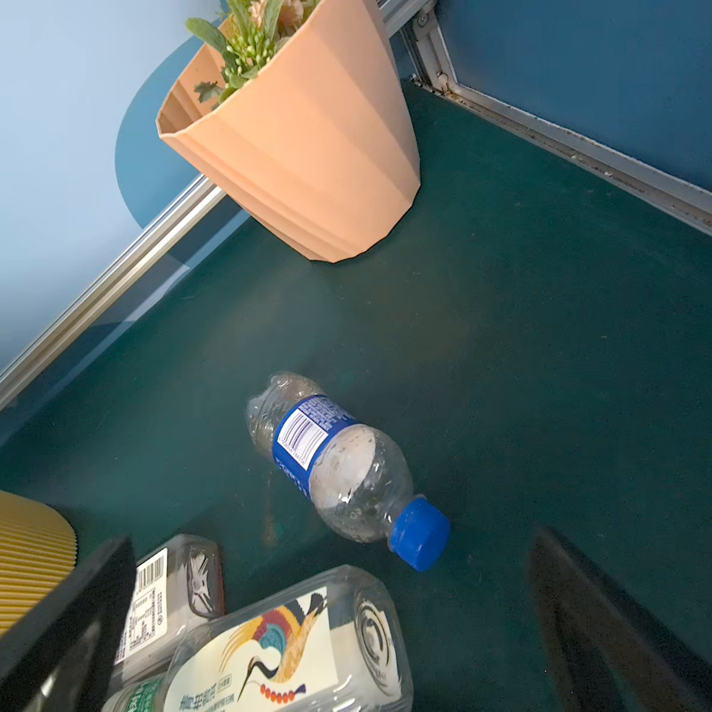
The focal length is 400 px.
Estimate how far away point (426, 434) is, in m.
0.270
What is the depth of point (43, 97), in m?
0.420
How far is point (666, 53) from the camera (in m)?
0.251
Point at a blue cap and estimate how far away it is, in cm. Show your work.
Location: (419, 537)
Edges: (401, 557), (439, 510)
Apparent size = √((439 - 401)² + (557 - 510)²) = 60 px
Physical size ≈ 2.9 cm
Distance = focal length · physical size / apparent size = 400 · 2.9 / 60 = 19.3 cm
